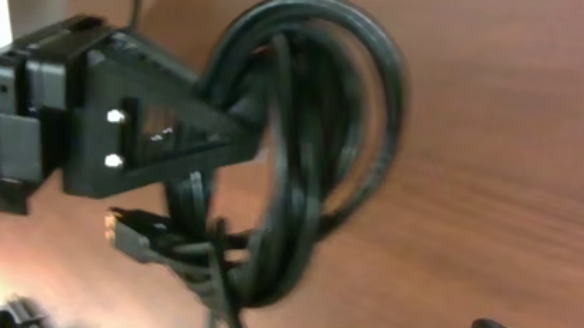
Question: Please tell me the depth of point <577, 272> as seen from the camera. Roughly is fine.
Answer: approx. 13 inches

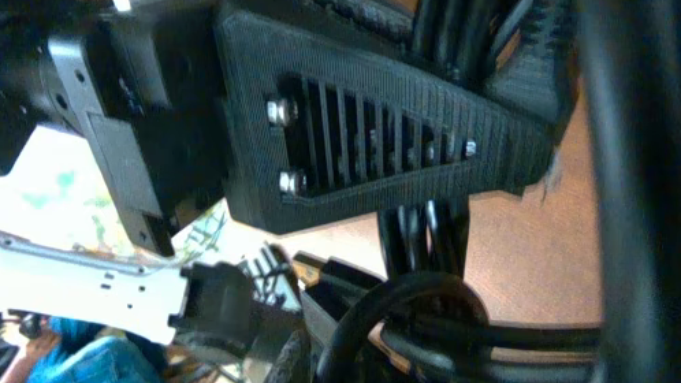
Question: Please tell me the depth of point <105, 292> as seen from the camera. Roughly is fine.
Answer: approx. 15 inches

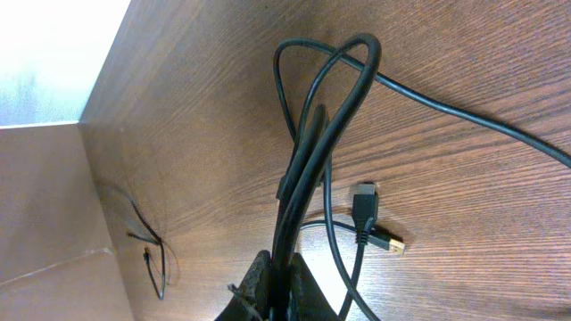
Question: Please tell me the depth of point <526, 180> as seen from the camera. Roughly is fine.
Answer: approx. 7 inches

